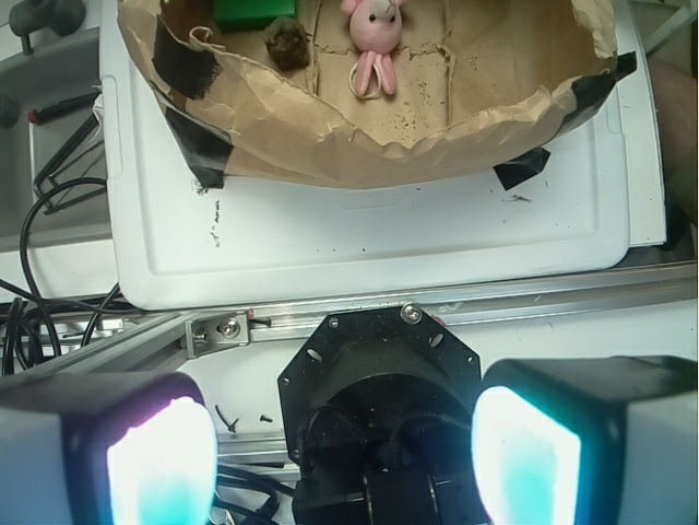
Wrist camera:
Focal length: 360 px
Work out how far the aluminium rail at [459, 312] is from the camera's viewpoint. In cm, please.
31.9 centimetres
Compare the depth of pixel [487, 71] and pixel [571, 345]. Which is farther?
Pixel [571, 345]
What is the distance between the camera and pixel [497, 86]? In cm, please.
26.6 centimetres
